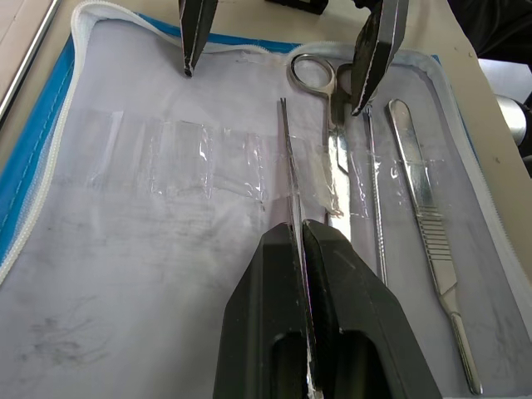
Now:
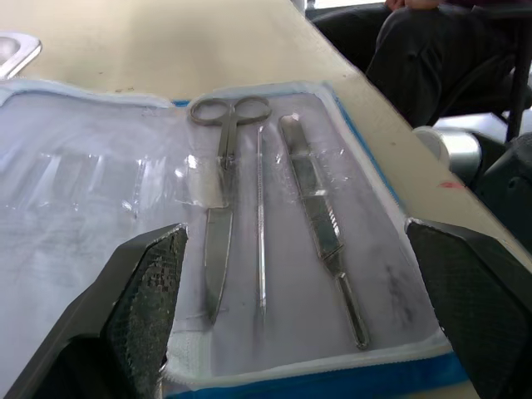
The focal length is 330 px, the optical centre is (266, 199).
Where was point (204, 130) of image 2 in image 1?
[311, 103]
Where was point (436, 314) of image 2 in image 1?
on the gripper
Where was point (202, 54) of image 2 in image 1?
out of view
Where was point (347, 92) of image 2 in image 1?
[454, 71]
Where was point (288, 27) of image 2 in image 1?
out of view
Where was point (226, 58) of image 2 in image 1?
out of view
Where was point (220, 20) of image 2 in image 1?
out of view
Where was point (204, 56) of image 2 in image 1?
out of view
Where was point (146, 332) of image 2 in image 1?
on the gripper
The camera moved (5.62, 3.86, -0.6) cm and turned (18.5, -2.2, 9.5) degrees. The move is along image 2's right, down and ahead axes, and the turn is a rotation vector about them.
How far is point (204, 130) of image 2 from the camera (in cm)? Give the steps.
In image 1: (311, 103)
Lens distortion: small
Corrected for the turn = (311, 103) rotated by (-18.5, 2.2, -9.5) degrees = (315, 205)
Disparity in x = 315 - 204 = 111 px
Pixels from centre = 315 - 266 = 49 px
Depth = (focal length * move right - pixels from centre * move ahead) / disparity = (330 * 5.62 - 49 * (-0.6)) / 111 = (1854.6 - (-29.4)) / 111 = 1884 / 111 = 17.0 cm
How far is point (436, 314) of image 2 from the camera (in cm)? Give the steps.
In image 1: it moves with the camera, so can't triangulate
Estimated depth ≈ 8.8 cm
